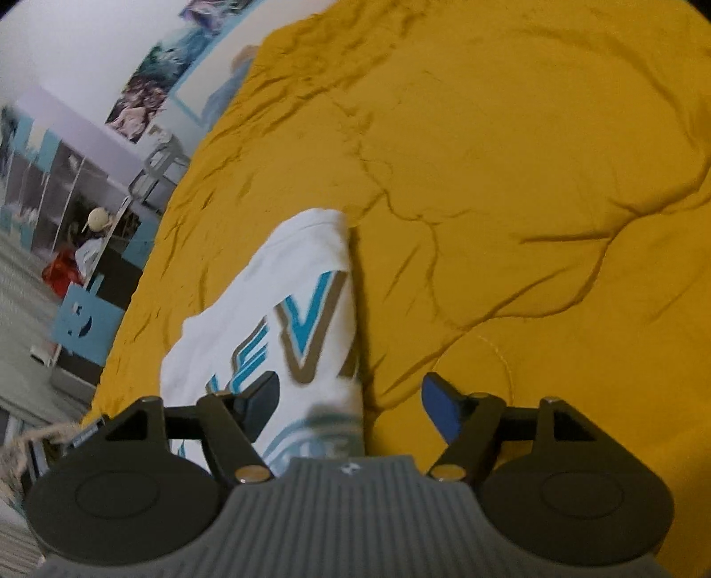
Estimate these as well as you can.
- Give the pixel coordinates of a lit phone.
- I can't spot any lit phone.
- Give a pixel on the yellow bedspread, and its distance along the optical axis in mm.
- 511,178, 182mm
